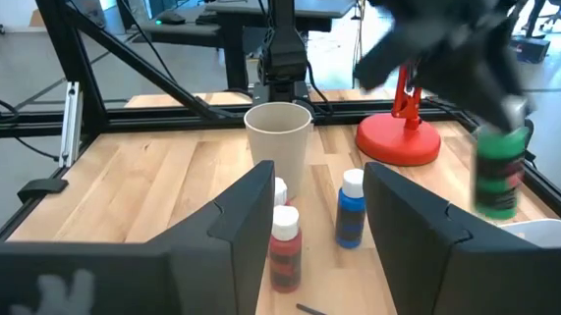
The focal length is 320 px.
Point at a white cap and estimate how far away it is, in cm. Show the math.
Position in the image: (284, 231)
Opposite edges: (284, 206), (284, 240)
Size in the image = 240 - 206 = 34 px
True size: about 3.1 cm
Depth = focal length * true size / size in the image = 320 * 3.1 / 34 = 29.2 cm
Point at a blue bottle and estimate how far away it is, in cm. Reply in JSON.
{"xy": [352, 205], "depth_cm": 34.9}
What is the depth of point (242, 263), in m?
0.065
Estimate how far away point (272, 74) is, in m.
0.581
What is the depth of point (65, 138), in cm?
53.5
